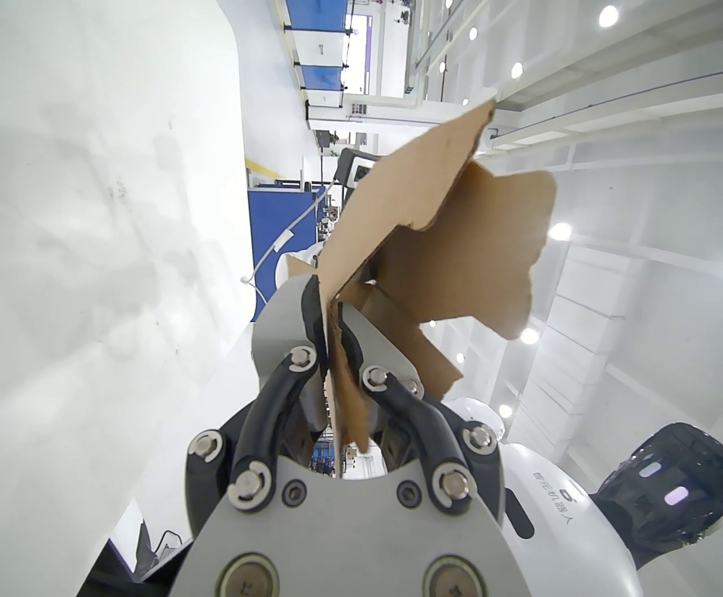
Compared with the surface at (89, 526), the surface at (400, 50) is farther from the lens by 5.5 m.
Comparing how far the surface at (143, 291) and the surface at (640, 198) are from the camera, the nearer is the surface at (143, 291).
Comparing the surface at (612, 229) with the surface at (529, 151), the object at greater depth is the surface at (529, 151).
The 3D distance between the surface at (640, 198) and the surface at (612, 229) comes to 0.5 m.
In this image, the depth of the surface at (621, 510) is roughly 0.4 m.
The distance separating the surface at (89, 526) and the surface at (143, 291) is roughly 0.2 m.
